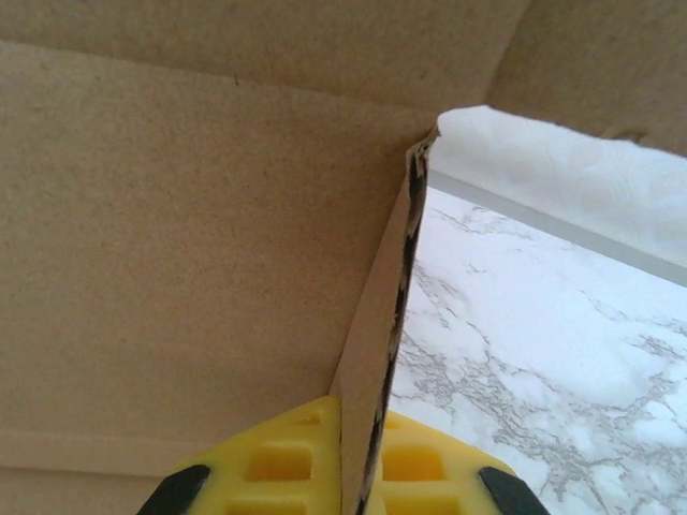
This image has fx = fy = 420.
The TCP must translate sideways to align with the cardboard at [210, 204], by 2.5 cm to the left.
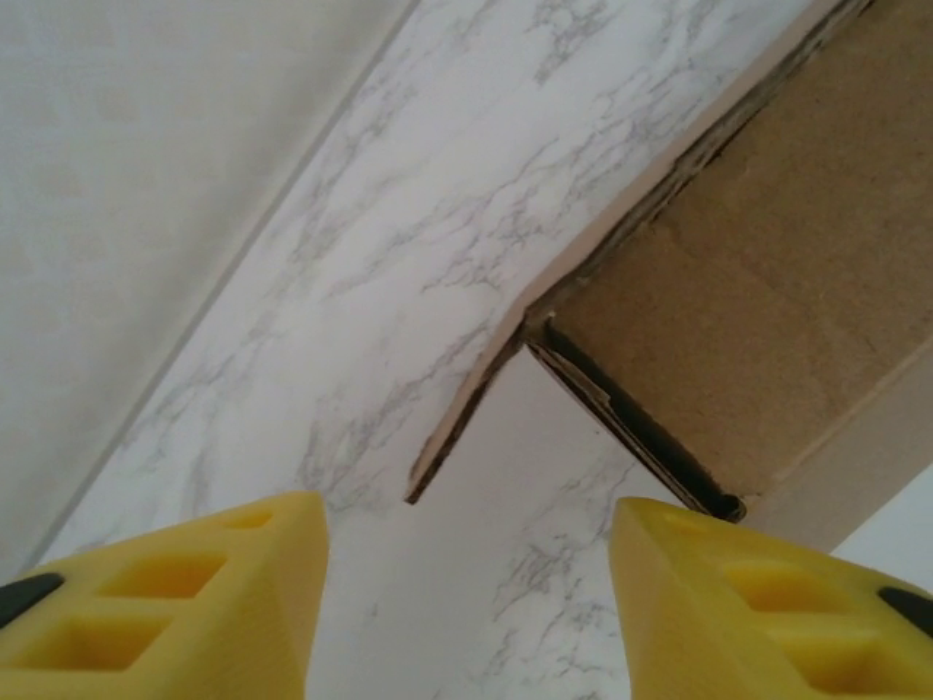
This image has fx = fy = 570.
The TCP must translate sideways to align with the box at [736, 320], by 4.3 cm to the right.
